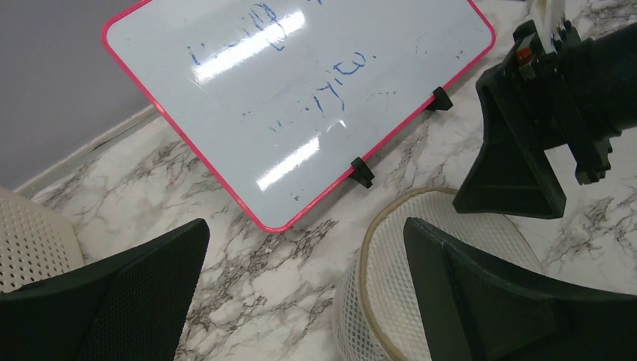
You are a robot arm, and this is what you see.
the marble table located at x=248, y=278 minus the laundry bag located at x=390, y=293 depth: 5.5 in
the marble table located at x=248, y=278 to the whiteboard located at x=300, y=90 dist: 9.1 in
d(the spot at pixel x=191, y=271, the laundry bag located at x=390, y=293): 6.4 in
